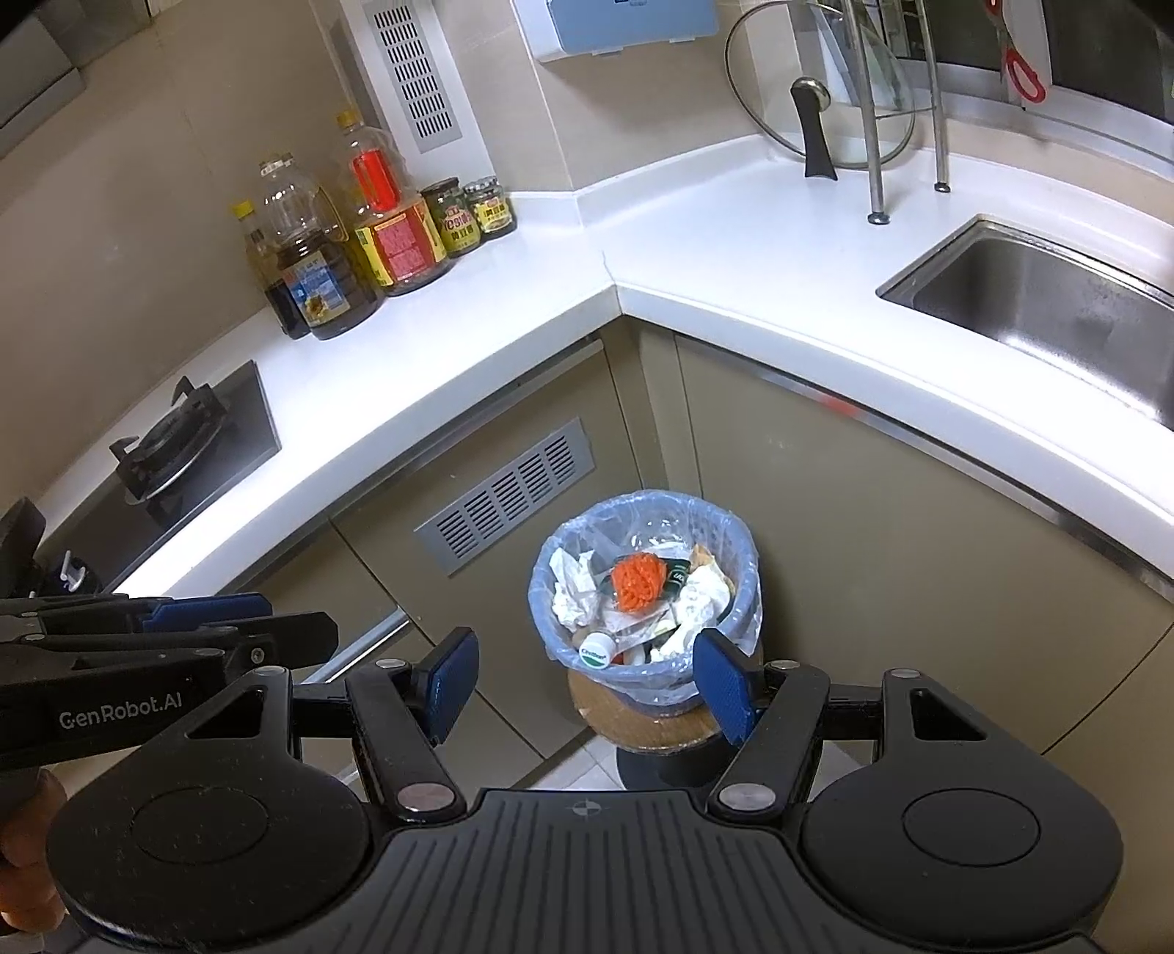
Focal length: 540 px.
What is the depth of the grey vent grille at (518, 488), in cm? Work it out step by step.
Real size ≈ 21.3 cm
Edge pixels: (431, 553), (586, 439)
Apparent size = √((586 − 431)² + (553 − 439)²) = 192 px
Distance = focal length × real size / apparent size = 540 × 21.3 / 192 = 59.9 cm
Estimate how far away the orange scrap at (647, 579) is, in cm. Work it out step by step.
Real size ≈ 5.3 cm
Edge pixels: (614, 587), (666, 575)
Apparent size = √((666 − 614)² + (587 − 575)²) = 53 px
Distance = focal length × real size / apparent size = 540 × 5.3 / 53 = 54.0 cm
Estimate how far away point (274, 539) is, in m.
0.425
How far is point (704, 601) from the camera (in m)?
0.516
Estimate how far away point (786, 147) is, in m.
0.732
